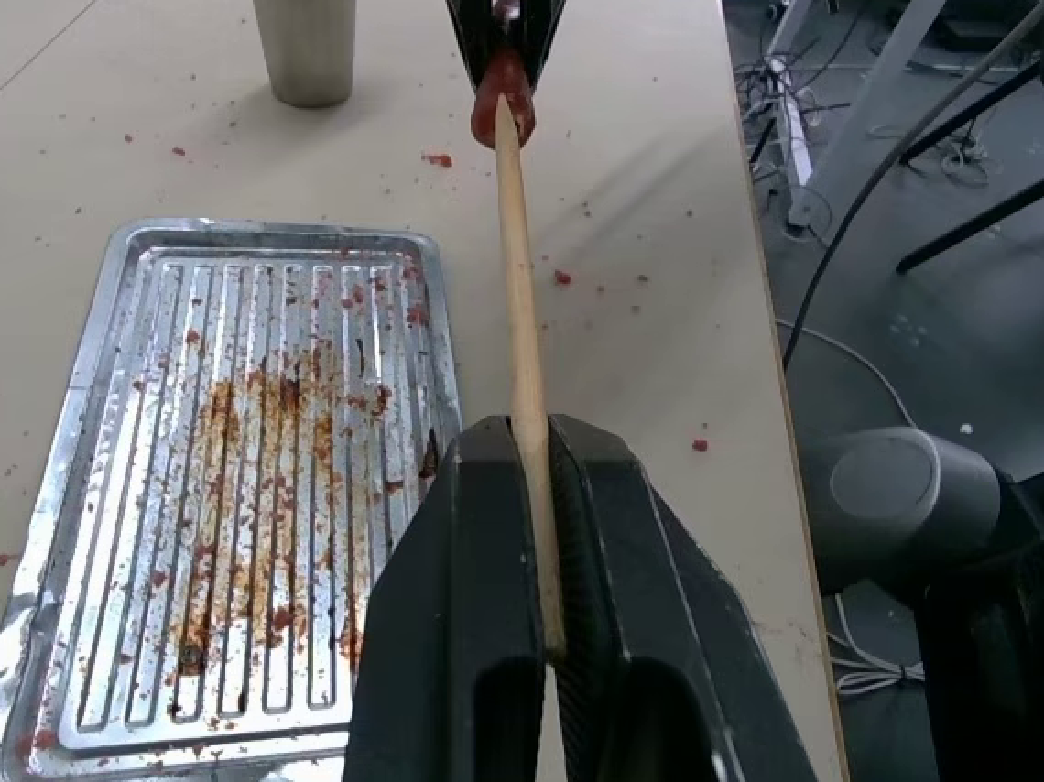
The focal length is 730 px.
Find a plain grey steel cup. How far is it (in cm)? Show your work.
Position in the image: (303, 30)
Opposite edges: (259, 31), (354, 31)
Size in the image = 354 − 259 = 95 px
Real size ≈ 5.1 cm
Distance = focal length × real size ÷ size in the image = 730 × 5.1 ÷ 95 = 39.2 cm
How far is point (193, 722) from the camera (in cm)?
19.9
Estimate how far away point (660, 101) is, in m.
0.433
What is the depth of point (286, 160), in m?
0.374
